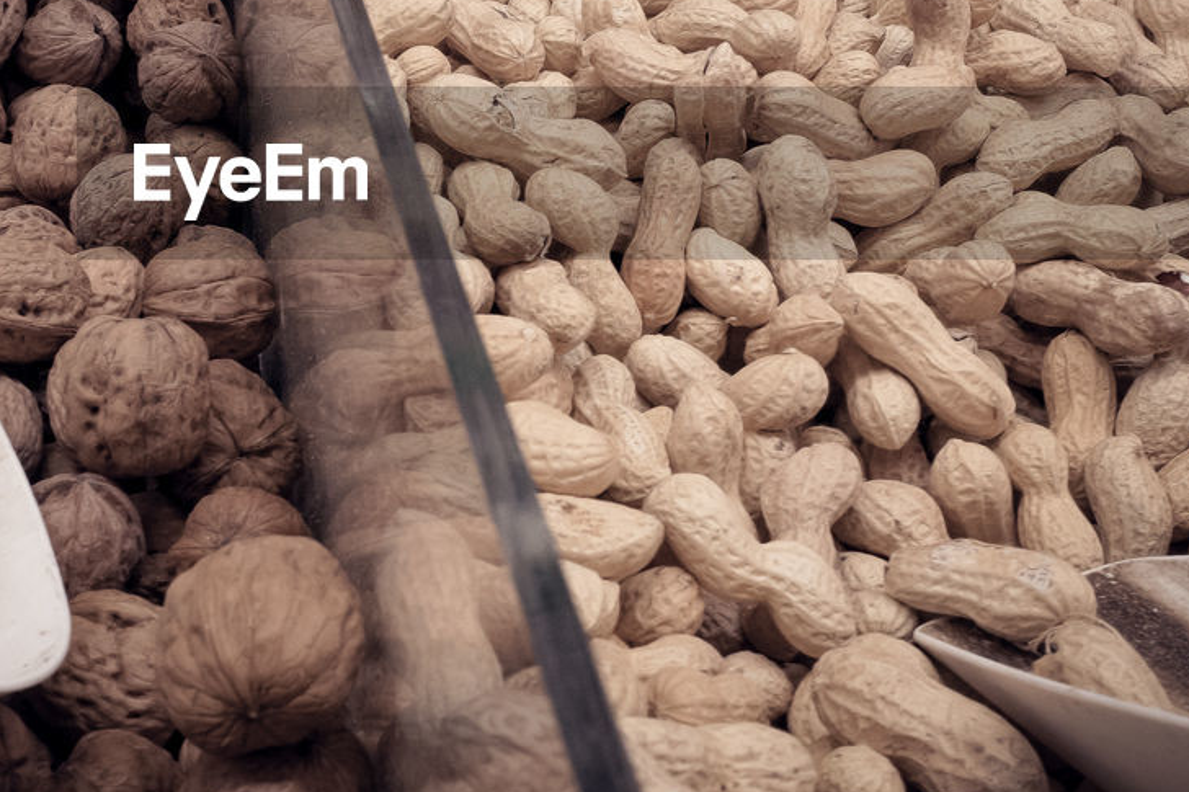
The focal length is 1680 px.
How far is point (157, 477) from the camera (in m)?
0.351
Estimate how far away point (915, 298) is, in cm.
39.0
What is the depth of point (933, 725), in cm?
30.5
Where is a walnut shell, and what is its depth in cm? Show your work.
Pixel: (262, 644)
Endpoints: (211, 753), (307, 539)
Span in the image = sqrt((307 - 211)^2 + (753 - 539)^2) = 235 px
True span: about 3.8 cm
Depth = focal length * true span / span in the image = 1680 * 3.8 / 235 = 27.2 cm
